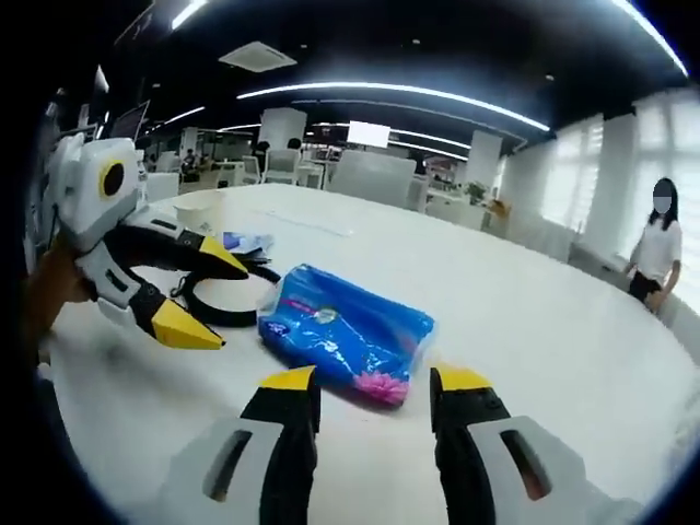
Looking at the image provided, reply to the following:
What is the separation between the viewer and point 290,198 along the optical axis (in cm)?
82.7

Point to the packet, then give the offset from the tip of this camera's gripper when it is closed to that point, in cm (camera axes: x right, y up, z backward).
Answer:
(348, 334), offset (-3.0, 0.3, -5.2)

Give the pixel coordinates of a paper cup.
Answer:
[202,208]

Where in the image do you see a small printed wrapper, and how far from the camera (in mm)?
(246, 242), 349 mm

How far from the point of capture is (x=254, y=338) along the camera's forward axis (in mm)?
188

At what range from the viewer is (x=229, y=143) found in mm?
3935

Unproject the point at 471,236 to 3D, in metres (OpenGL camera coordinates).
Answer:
(0.409, 0.130, -0.890)

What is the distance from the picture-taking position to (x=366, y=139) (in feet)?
9.44

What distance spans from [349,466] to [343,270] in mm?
283

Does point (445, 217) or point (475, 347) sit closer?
point (475, 347)

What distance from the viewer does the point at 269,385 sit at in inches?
3.41

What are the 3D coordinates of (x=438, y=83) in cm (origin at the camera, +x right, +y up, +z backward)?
(102.9, 287.4, -268.4)

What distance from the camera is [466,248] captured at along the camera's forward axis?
2.238 ft

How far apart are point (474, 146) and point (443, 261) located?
5128 mm

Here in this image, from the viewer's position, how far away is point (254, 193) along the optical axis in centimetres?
83.6

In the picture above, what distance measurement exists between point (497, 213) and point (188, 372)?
129.94 inches

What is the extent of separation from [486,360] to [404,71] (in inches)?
150.77

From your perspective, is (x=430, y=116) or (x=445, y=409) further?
(x=430, y=116)

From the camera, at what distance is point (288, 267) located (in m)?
0.33
